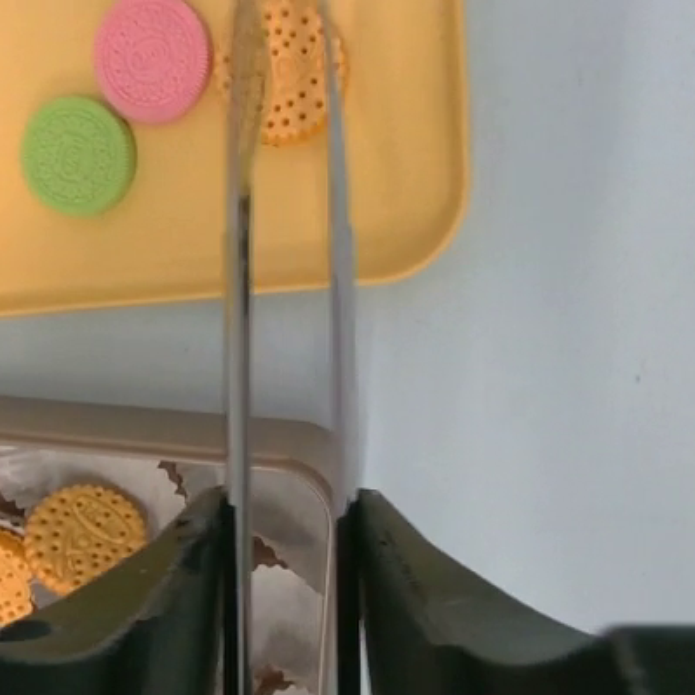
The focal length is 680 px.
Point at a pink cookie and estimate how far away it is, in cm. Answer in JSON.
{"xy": [152, 58], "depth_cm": 24.6}
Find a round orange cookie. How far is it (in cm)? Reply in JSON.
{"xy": [293, 72], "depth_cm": 23.7}
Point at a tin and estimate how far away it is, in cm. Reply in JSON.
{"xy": [82, 420], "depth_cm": 25.9}
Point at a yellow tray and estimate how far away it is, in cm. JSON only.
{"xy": [411, 209], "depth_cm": 25.1}
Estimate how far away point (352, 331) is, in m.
0.267
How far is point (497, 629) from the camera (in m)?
0.074
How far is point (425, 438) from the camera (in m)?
0.273
